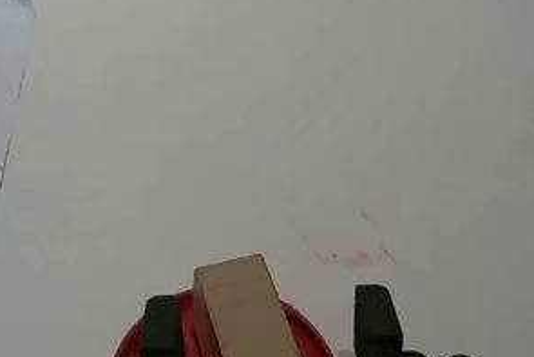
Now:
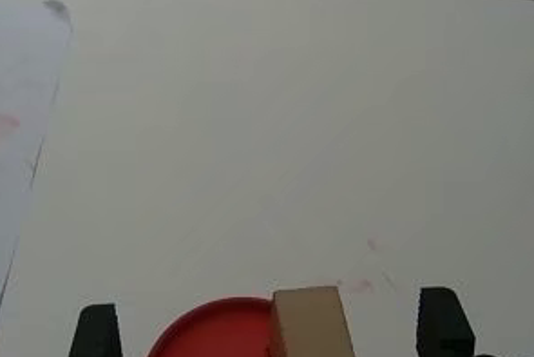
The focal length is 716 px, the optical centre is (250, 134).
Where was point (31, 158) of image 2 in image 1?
out of view
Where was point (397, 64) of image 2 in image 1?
[383, 39]
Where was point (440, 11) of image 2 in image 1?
out of view
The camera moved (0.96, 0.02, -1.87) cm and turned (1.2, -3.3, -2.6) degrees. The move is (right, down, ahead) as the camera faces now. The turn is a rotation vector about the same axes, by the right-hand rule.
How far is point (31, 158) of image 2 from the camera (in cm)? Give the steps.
Same point in image 1: out of view, so can't triangulate
Estimated depth ~ 26.3 cm
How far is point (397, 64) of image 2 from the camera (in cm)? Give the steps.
Same point in image 1: (383, 39)
Lens distortion: small
Without the rotation = (383, 39) rotated by (-1.2, 3.3, 2.6) degrees = (430, 60)
Shift in x = 430 - 397 = 33 px
Pixels from centre = 430 - 250 = 180 px
Depth = (focal length * move right - pixels from centre * move ahead) / shift = (716 * 0.96 - 180 * (-1.87)) / 33 = (687.36 - (-336.6)) / 33 = 1023.96 / 33 = 31.0 cm
